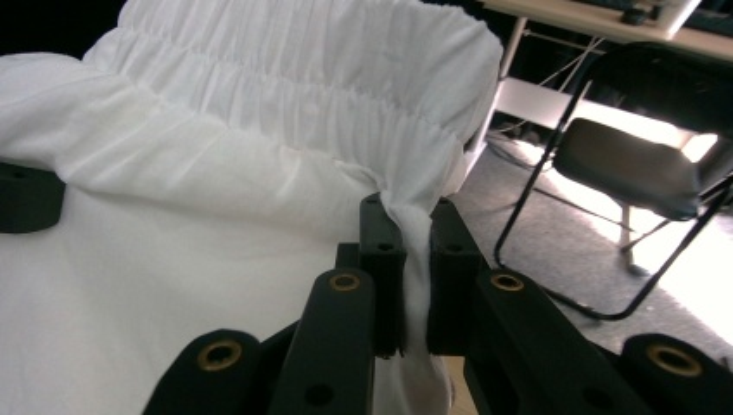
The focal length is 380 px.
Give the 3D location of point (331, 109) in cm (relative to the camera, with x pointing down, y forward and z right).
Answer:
(-4.1, 16.0, -1.5)

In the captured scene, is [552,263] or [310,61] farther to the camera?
[552,263]

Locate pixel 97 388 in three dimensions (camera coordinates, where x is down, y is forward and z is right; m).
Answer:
(0.060, 0.123, -0.088)

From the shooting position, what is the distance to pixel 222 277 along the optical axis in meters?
0.140

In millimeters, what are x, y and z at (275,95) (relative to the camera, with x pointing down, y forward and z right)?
(-50, 168, -40)

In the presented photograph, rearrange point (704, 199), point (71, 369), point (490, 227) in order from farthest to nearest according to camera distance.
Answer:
point (490, 227)
point (704, 199)
point (71, 369)

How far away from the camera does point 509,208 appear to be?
156.3 cm

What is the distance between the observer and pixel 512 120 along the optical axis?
1977 millimetres

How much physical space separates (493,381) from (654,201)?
1179 mm

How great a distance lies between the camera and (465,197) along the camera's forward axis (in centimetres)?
157.7

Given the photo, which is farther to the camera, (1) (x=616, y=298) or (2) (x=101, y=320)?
(1) (x=616, y=298)

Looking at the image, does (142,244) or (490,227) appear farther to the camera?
(490,227)

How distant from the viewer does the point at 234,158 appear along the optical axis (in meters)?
0.161

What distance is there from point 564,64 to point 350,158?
73.95 inches

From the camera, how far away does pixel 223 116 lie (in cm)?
17.1

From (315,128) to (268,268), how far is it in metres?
0.062

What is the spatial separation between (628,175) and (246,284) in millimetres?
1166

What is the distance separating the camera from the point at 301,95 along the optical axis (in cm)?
16.5

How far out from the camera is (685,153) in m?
1.165

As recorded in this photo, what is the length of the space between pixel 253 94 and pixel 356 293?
13.1 cm

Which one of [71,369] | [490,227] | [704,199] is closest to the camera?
[71,369]

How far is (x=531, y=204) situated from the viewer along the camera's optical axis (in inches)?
62.97

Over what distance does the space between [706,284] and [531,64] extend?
111.9 centimetres
